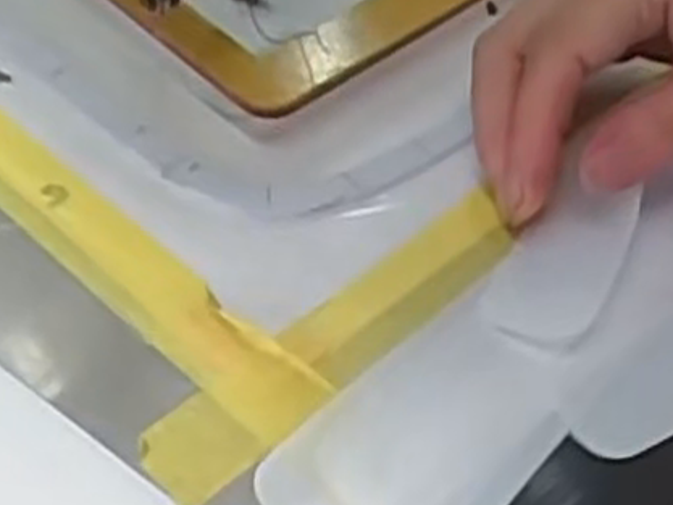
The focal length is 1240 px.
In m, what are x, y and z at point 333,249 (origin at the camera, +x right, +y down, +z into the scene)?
(-0.001, -0.001, 0.338)

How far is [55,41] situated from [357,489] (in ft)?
0.581

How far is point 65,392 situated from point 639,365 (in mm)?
146

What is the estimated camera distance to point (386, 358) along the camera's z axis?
12.12 inches

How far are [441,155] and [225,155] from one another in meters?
0.063

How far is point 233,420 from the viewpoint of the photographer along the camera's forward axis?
0.296 meters

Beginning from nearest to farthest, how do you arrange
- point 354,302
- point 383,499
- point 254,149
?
point 383,499 → point 354,302 → point 254,149

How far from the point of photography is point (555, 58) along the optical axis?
1.065 feet

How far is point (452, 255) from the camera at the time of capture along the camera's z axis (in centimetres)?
33.7

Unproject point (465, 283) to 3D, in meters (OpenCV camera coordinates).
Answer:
(0.034, 0.008, 0.331)

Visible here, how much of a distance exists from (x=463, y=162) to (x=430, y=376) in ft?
0.270

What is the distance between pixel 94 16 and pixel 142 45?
21 millimetres

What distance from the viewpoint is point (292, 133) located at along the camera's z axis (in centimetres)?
35.5

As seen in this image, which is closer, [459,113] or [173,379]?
[173,379]

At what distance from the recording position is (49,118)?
0.359 metres

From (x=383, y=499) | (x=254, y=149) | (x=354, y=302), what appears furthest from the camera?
(x=254, y=149)

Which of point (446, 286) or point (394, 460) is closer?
point (394, 460)

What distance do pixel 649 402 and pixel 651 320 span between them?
2.6 centimetres

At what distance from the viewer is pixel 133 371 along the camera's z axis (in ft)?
0.999

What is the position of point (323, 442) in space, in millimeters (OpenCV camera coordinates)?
(-3, 45, 290)

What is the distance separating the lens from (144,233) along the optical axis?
334 mm

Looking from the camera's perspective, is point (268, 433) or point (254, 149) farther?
point (254, 149)

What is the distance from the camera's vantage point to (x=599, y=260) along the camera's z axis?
0.336 metres
